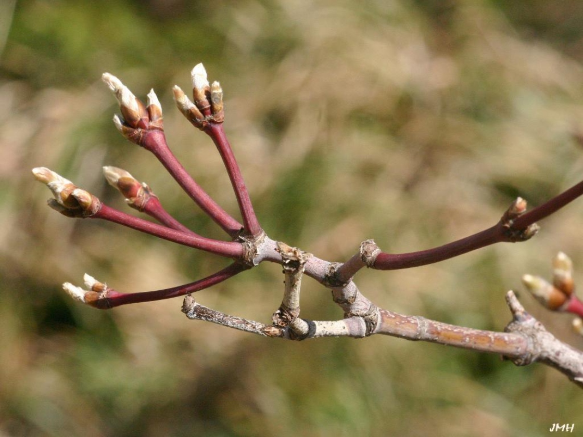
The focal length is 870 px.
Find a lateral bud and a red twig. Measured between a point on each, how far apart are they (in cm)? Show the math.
Lateral bud: pixel (67, 195), depth: about 17.3 cm
Red twig: pixel (170, 233), depth: about 16.8 cm
Difference across the image: about 2.3 cm
Depth difference = 17.3 - 16.8 = 0.5 cm
Distance = sqrt(difference across the image^2 + depth difference^2) = sqrt(2.3^2 + 0.5^2) = 2.4 cm
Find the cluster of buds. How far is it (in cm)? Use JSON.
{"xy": [135, 111], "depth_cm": 18.3}
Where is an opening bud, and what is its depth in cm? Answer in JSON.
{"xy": [127, 102], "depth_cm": 18.3}
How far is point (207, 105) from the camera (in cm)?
18.3
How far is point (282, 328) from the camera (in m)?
0.172
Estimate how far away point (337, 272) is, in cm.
18.5
